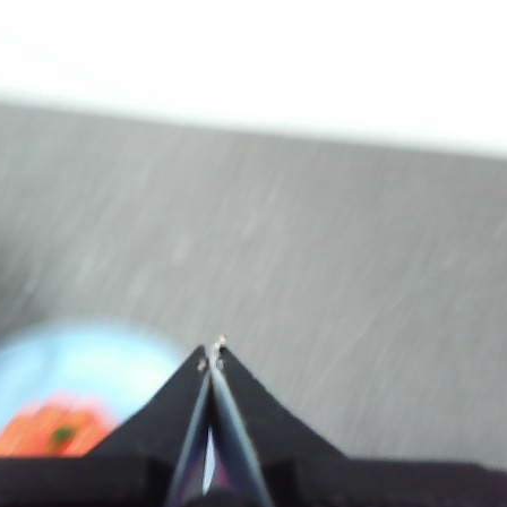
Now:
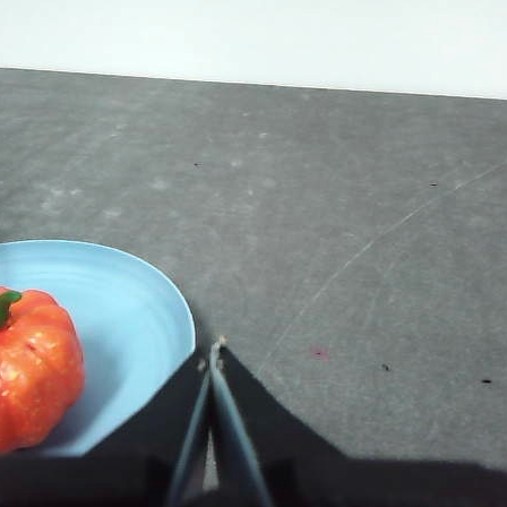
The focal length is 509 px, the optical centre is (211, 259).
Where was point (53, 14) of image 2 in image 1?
[75, 60]
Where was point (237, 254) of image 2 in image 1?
[248, 337]
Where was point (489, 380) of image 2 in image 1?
hidden
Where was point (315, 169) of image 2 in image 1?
[319, 238]
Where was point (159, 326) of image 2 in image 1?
hidden
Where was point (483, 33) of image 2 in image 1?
[483, 91]
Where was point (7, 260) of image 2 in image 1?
[51, 352]
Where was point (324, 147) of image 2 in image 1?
[328, 211]
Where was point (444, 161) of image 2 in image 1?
[438, 230]
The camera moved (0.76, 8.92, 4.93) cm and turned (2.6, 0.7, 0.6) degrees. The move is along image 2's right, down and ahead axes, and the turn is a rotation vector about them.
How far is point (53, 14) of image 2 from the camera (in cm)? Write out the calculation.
Same point in image 1: (75, 60)
Lens distortion: small
Corrected for the turn = (75, 60) rotated by (-2.6, -0.7, -0.6) degrees = (69, 87)
Parallax in y = 87 - 14 = 73 px
Pixels from centre = 87 - 259 = -172 px
Depth = (focal length * move down - pixels from centre * move ahead) / parallax = (509 * 8.92 - (-172) * 4.93) / 73 = (4540.28 - (-847.96)) / 73 = 5388.24 / 73 = 73.8 cm
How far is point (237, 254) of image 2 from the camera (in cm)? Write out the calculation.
Same point in image 1: (248, 337)
Lens distortion: small
Corrected for the turn = (248, 337) rotated by (-2.6, -0.7, -0.6) degrees = (243, 360)
Parallax in y = 360 - 254 = 106 px
Pixels from centre = 360 - 259 = 101 px
Depth = (focal length * move down - pixels from centre * move ahead) / parallax = (509 * 8.92 - 101 * 4.93) / 106 = (4540.28 - 497.93) / 106 = 4042.35 / 106 = 38.1 cm
